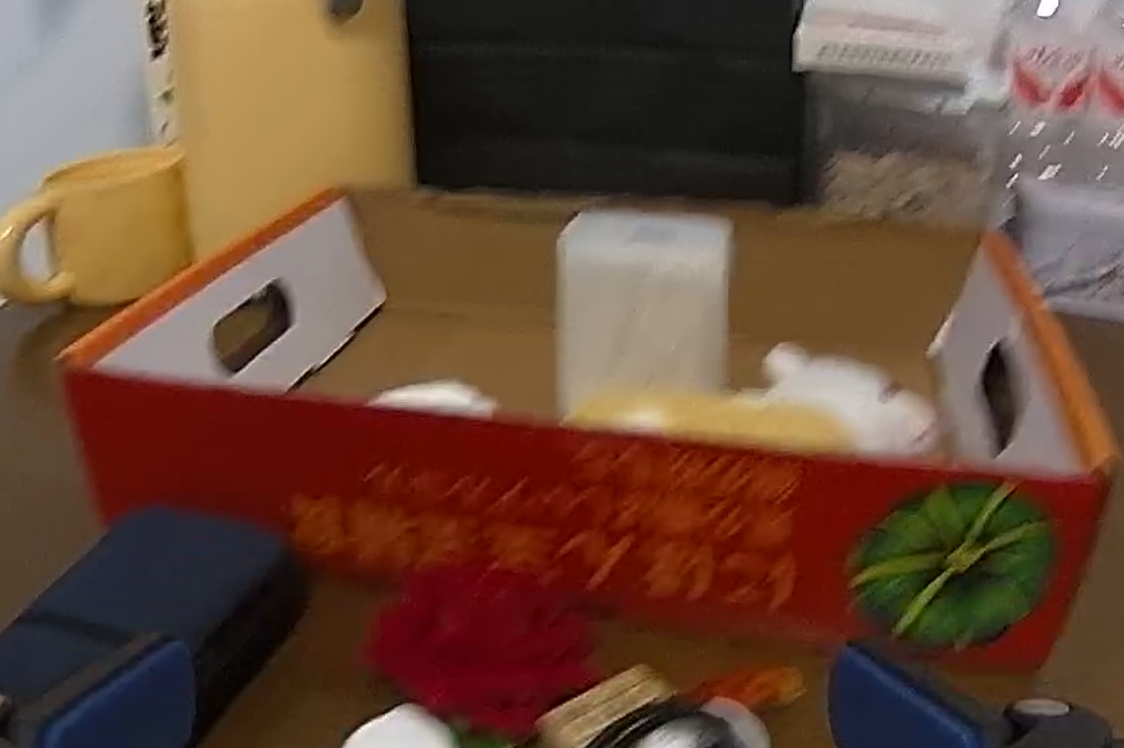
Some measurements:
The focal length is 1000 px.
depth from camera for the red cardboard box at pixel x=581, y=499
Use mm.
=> 274 millimetres
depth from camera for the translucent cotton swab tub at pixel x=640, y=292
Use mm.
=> 373 millimetres
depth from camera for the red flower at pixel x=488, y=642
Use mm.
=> 251 millimetres
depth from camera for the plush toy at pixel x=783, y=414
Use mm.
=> 291 millimetres
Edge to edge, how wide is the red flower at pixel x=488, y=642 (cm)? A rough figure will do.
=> 6 centimetres
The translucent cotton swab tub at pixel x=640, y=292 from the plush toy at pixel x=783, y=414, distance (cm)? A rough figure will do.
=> 10 centimetres
